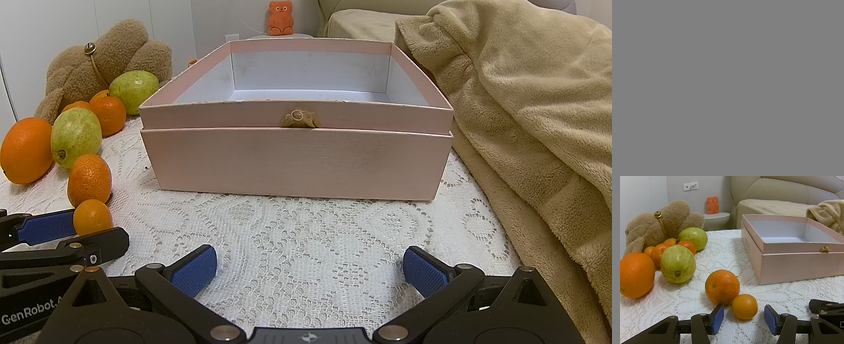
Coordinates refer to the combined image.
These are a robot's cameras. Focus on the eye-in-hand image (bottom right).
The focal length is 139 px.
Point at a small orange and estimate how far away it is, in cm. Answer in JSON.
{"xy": [745, 306], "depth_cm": 14.7}
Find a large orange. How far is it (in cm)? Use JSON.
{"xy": [635, 274], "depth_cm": 15.1}
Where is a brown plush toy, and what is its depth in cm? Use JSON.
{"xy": [656, 227], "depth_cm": 26.0}
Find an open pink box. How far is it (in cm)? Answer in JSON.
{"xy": [803, 266], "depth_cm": 20.0}
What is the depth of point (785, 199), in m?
1.338
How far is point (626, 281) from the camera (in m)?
0.141
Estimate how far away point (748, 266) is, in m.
0.253
